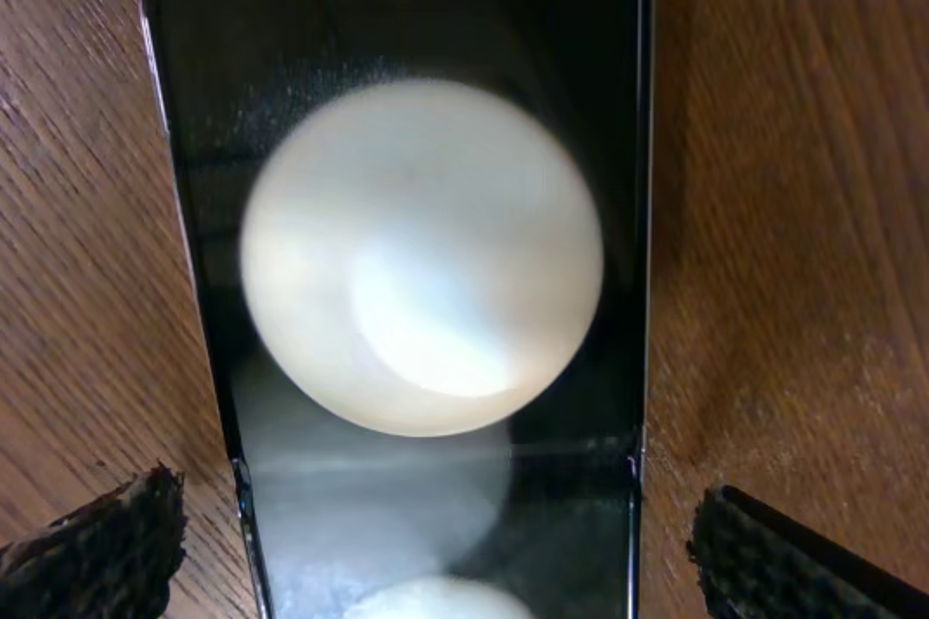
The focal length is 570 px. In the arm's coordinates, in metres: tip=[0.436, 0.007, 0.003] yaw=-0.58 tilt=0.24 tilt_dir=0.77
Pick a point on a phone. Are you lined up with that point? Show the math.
Phone: at (493, 510)
Where the gripper would land: (443, 499)
Gap right in the image ≈ 0.009 m
Gap up in the image ≈ -0.003 m
Image right, in the arm's axes = (cos(yaw), sin(yaw)) = (cos(-0.58), sin(-0.58)) = (0.836, -0.548)
Image up, in the arm's axes = (-sin(yaw), cos(yaw)) = (0.548, 0.836)
Move = gap right × image right + gap up × image up = 0.009 × (0.836, -0.548) + (-0.003) × (0.548, 0.836) = (0.006, -0.007) m
New position = tip + move = (0.436, 0.007) + (0.006, -0.007) = (0.442, 0.000) m
Length of the move = √(0.006² + (-0.007)²) = 0.009 m
Lined up (within 0.02 m)? 0.009 < 0.02, so yes
